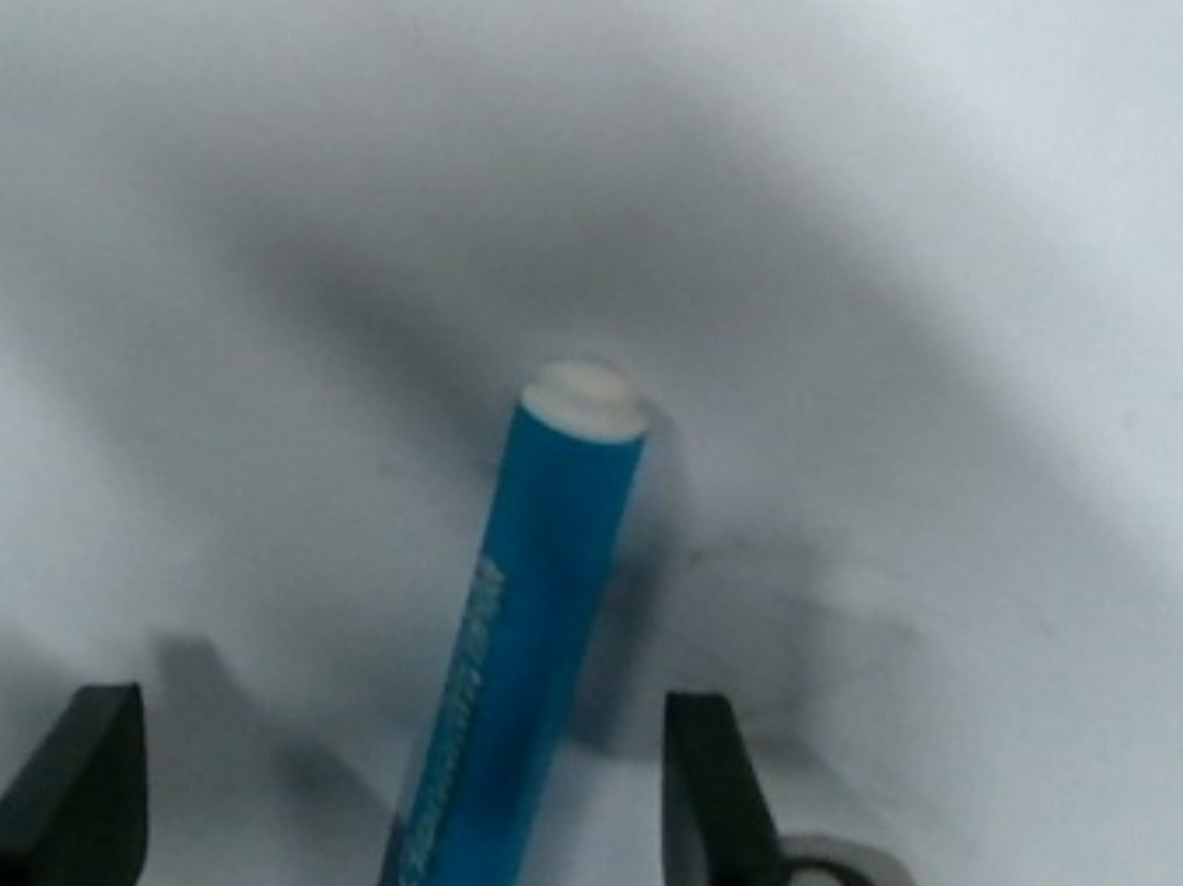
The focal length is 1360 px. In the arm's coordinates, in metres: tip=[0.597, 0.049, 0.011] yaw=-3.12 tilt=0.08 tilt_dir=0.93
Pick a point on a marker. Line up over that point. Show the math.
Marker: at (488, 737)
Going straight down, the gripper lands at: (416, 745)
Offset right in the image ≈ 0.010 m
Offset up in the image ≈ 0.004 m
Image right, in the arm's axes = (cos(yaw), sin(yaw)) = (cos(-3.12), sin(-3.12)) = (-1.000, -0.022)
Image up, in the arm's axes = (-sin(yaw), cos(yaw)) = (0.022, -1.000)
Move = offset right × image right + offset up × image up = 0.010 × (-1.000, -0.022) + 0.004 × (0.022, -1.000) = (-0.010, -0.004) m
New position = tip + move = (0.597, 0.049) + (-0.010, -0.004) = (0.587, 0.045) m
Length of the move = √((-0.010)² + (-0.004)²) = 0.011 m
Lined up before moving (within 0.02 m)? 0.011 < 0.02, so yes
